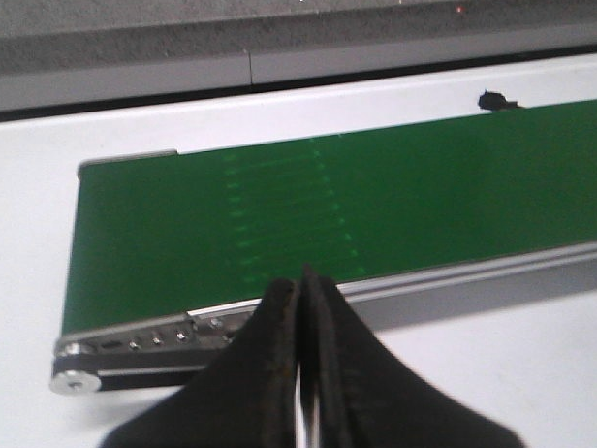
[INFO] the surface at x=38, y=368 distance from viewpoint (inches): 13.7
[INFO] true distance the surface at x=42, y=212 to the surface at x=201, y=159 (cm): 16.9
